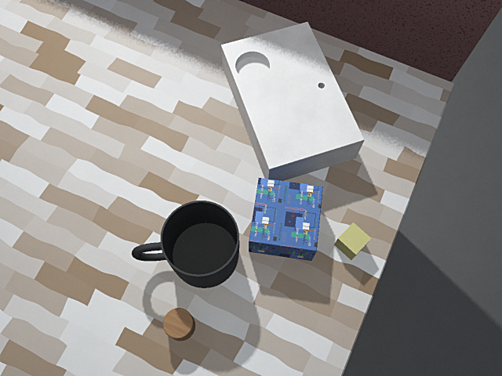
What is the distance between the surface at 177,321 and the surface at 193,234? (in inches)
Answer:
4.7 inches
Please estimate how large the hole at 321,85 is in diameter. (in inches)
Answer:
0.4 inches
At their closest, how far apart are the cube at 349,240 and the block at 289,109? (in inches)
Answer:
3.7 inches
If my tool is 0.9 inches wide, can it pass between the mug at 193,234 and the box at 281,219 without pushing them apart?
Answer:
no
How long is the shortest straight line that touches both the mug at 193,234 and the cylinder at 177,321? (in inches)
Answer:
1.3 inches
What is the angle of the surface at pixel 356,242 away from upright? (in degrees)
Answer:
90°
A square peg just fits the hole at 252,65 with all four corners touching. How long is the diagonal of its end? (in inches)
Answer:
1.9 inches
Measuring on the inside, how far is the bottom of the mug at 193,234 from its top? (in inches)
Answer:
3.0 inches
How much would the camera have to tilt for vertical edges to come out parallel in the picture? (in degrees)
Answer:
68°
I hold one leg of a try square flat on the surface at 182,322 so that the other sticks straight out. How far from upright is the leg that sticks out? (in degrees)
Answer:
0°
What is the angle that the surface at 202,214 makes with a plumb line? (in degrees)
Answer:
1°
